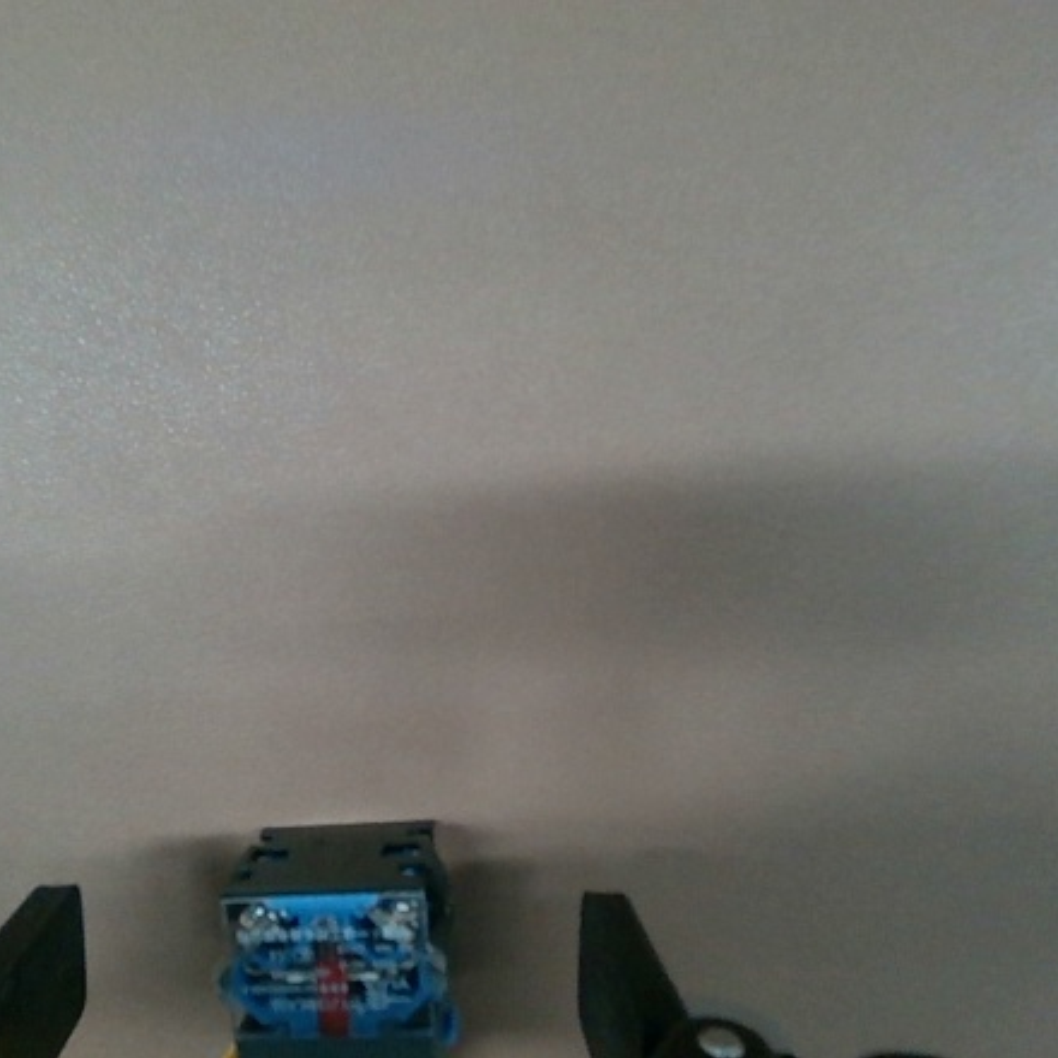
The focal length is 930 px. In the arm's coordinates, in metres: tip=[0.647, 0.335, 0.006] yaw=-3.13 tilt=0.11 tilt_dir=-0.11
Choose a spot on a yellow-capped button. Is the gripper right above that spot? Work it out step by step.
Yellow-capped button: pixel (333, 977)
Spot straight below the gripper: (339, 919)
Error right in the picture ≈ 0.003 m
Error up in the picture ≈ 0.000 m
Picture right, in the arm's axes = (cos(yaw), sin(yaw)) = (cos(-3.13), sin(-3.13)) = (-1.000, -0.012)
Picture up, in the arm's axes = (-sin(yaw), cos(yaw)) = (0.012, -1.000)
Move = error right × picture right + error up × picture up = 0.003 × (-1.000, -0.012) + 0.000 × (0.012, -1.000) = (-0.003, 0.000) m
Goal = tip + move = (0.647, 0.335) + (-0.003, 0.000) = (0.644, 0.335) m
Length of the move = √((-0.003)² + 0.000²) = 0.003 m
Lined up (within 0.02 m)? 0.003 < 0.02, so yes
